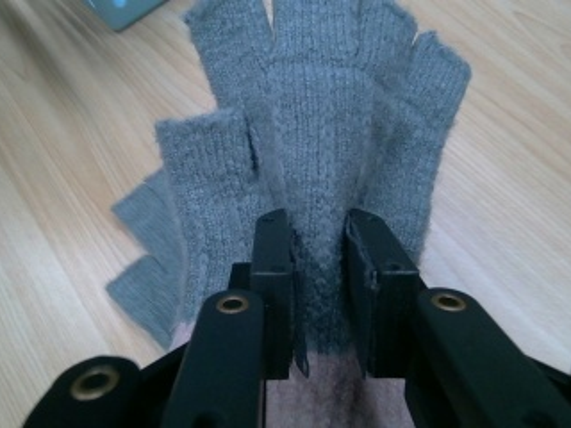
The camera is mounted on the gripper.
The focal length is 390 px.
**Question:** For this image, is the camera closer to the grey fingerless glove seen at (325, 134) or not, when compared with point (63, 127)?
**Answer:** yes

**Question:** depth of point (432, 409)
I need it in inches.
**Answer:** 2.6

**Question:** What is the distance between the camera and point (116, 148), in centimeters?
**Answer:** 24.3

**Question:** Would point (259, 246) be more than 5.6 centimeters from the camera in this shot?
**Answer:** yes

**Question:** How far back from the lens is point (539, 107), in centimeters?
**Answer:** 24.0

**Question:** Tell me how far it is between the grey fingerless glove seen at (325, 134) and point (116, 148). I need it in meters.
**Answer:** 0.180

